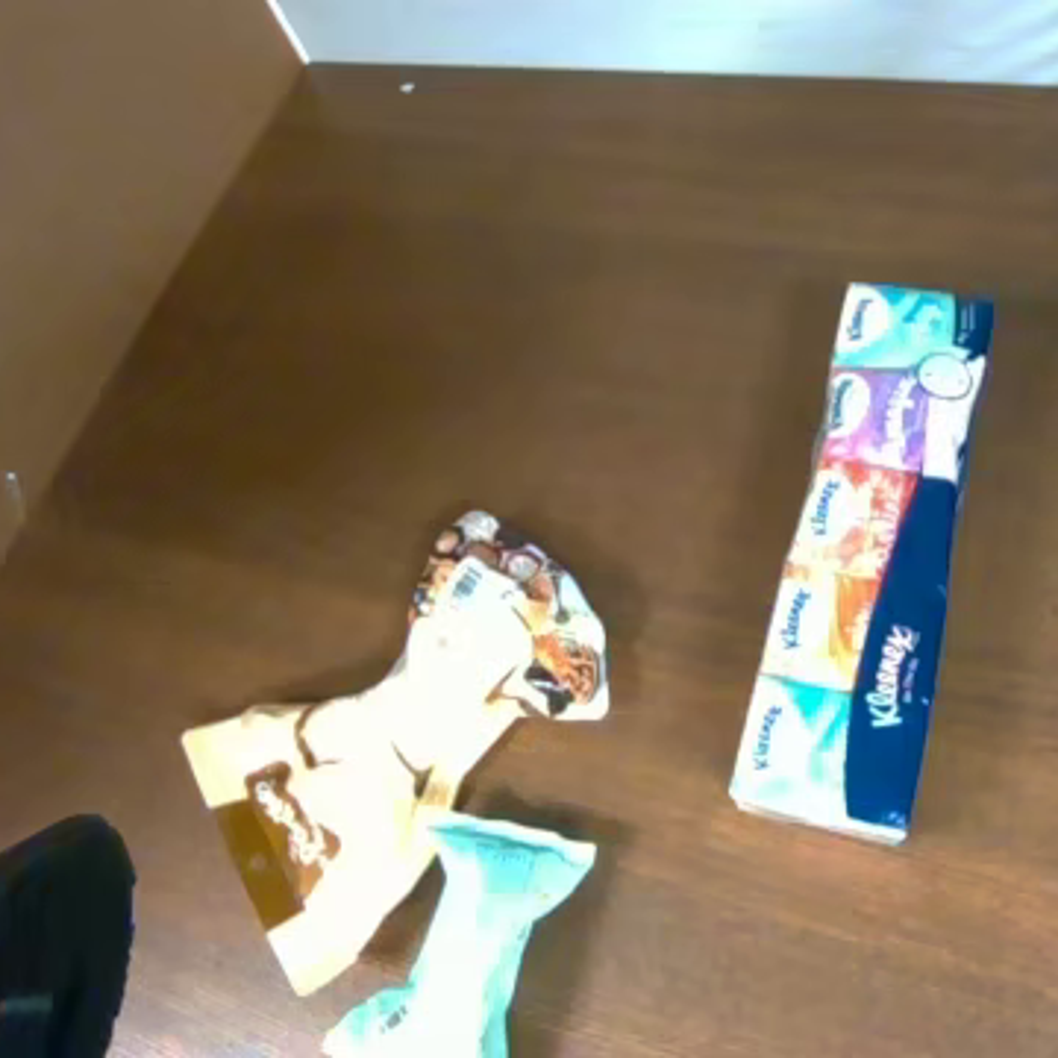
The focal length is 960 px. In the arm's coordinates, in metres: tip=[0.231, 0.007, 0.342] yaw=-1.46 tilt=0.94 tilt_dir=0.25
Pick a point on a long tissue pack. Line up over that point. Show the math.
Long tissue pack: at (830, 759)
Spot straight below the gripper: (823, 985)
Offset right in the picture ≈ 0.011 m
Offset up in the picture ≈ 0.083 m
Picture right, in the arm's axes = (cos(yaw), sin(yaw)) = (cos(-1.46), sin(-1.46)) = (0.111, -0.994)
Picture up, in the arm's axes = (-sin(yaw), cos(yaw)) = (0.994, 0.111)
Move = offset right * picture right + offset up * picture up = 0.011 * (0.111, -0.994) + 0.083 * (0.994, 0.111) = (0.084, -0.002) m
New position = tip + move = (0.231, 0.007) + (0.084, -0.002) = (0.315, 0.005) m
Length of the move = sqrt(0.084^2 + (-0.002)^2) = 0.084 m
Lined up to begin with (within 0.02 m)? 0.084 >= 0.02, so no
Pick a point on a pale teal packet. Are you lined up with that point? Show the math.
Pale teal packet: at (518, 868)
Spot straight below the gripper: (823, 985)
Offset right in the picture ≈ -0.132 m
Offset up in the picture ≈ 0.048 m
Picture right, in the arm's axes = (cos(yaw), sin(yaw)) = (cos(-1.46), sin(-1.46)) = (0.111, -0.994)
Picture up, in the arm's axes = (-sin(yaw), cos(yaw)) = (0.994, 0.111)
Move = offset right * picture right + offset up * picture up = -0.132 * (0.111, -0.994) + 0.048 * (0.994, 0.111) = (0.033, 0.137) m
New position = tip + move = (0.231, 0.007) + (0.033, 0.137) = (0.264, 0.144) m
Length of the move = sqrt(0.033^2 + 0.137^2) = 0.141 m
Lined up (within 0.02 m)? 0.141 >= 0.02, so no
